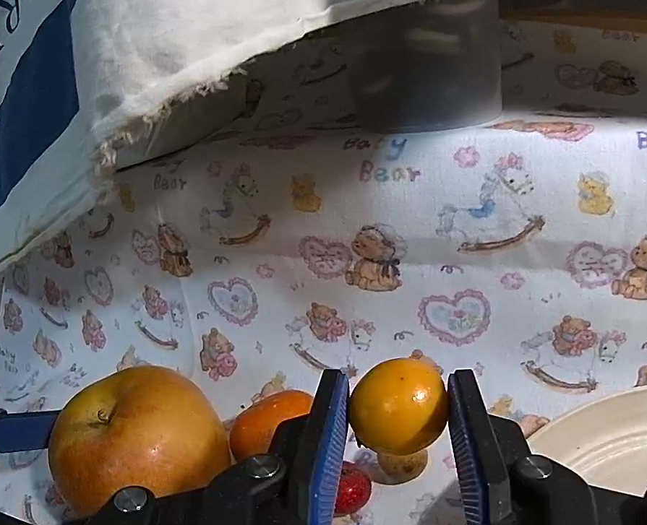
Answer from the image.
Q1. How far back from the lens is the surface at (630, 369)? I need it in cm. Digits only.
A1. 18

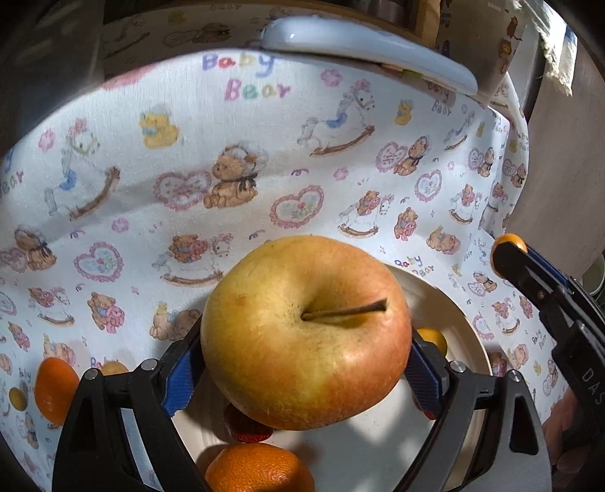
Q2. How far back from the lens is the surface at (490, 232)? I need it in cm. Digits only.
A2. 27

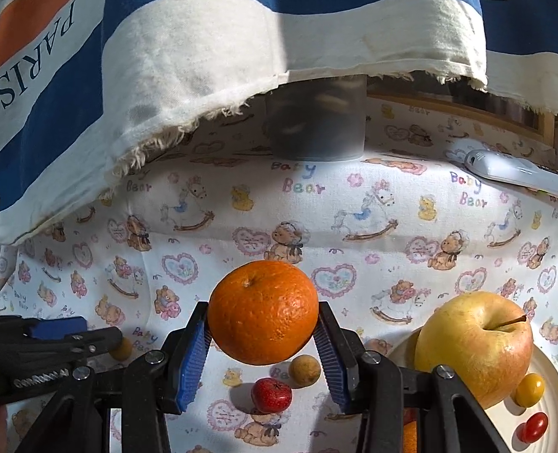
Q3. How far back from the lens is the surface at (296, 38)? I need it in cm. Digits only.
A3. 11

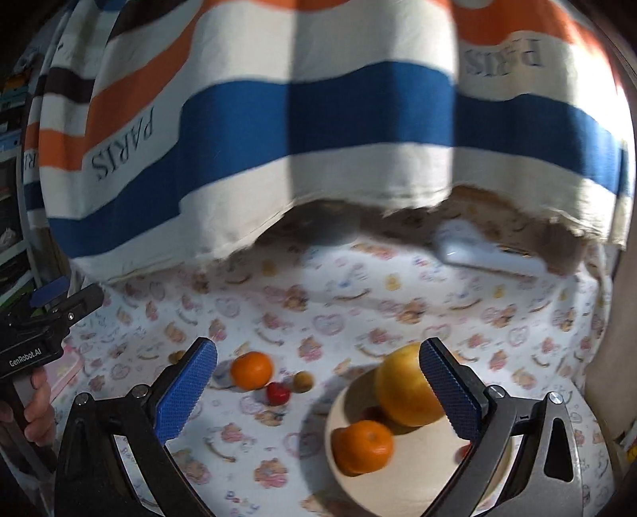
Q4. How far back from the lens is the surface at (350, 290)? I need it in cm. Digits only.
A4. 25

